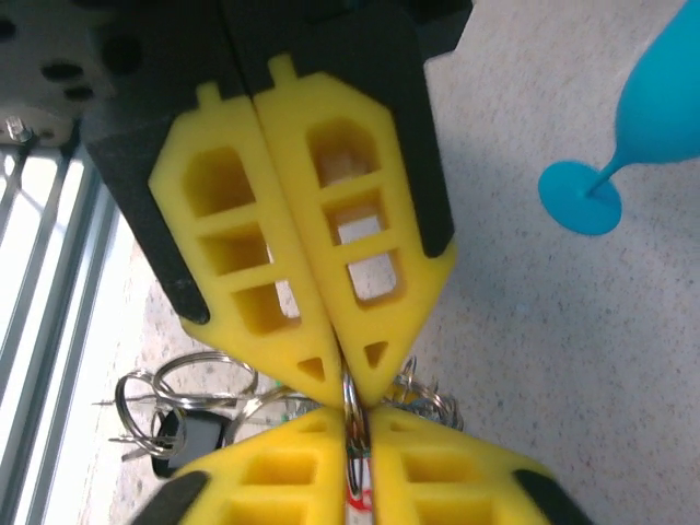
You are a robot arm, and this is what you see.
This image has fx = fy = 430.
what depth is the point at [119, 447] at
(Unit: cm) It's about 24.7 cm away.
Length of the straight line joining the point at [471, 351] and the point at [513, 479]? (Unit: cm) It's about 24.6 cm.
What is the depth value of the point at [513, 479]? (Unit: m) Roughly 0.060 m from the viewpoint.
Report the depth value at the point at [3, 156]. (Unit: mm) The depth is 310 mm.
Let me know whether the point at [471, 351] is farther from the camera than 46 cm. no
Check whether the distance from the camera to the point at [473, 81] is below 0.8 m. yes
